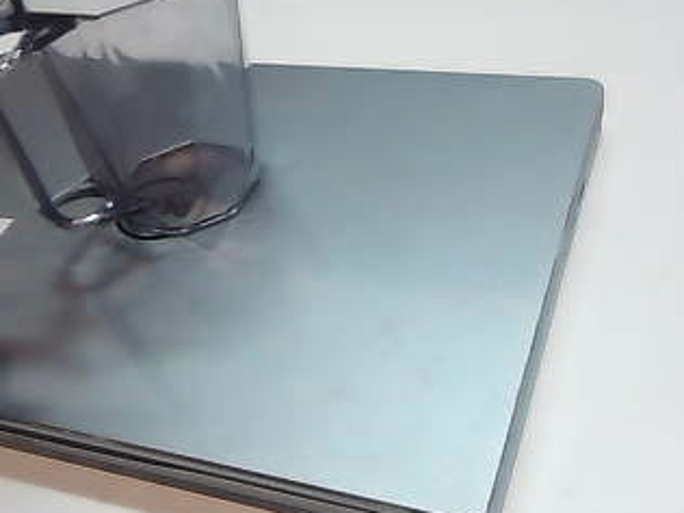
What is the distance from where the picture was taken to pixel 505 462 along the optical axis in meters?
0.296

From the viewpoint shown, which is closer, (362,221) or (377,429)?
(377,429)

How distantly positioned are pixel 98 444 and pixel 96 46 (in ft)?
0.436

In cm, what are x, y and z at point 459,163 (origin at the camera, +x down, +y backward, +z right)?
(-3.7, -39.9, 4.7)

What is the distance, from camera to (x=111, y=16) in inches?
12.57

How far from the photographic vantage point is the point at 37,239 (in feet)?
1.319

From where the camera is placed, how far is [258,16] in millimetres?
566

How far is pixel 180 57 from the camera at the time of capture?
0.342 meters

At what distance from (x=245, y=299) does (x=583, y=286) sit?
0.123 meters

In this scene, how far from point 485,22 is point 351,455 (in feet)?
0.964

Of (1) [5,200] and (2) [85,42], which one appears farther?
(1) [5,200]

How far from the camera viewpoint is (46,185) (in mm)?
372

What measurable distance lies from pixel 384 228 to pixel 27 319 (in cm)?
14.0

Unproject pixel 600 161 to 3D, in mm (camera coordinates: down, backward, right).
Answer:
(-40, -420, 107)

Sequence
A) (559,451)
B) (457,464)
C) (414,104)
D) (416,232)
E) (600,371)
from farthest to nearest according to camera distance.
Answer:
(414,104) → (416,232) → (600,371) → (559,451) → (457,464)

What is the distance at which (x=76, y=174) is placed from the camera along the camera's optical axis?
371mm

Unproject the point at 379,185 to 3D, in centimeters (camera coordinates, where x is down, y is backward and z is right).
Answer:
(-2.9, -39.6, 1.5)

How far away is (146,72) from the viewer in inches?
13.36

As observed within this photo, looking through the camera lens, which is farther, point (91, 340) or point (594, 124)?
point (594, 124)

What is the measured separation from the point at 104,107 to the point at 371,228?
109mm

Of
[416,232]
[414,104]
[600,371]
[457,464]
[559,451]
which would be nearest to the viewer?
[457,464]

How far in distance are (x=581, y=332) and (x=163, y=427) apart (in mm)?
148

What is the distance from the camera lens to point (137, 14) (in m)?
0.322
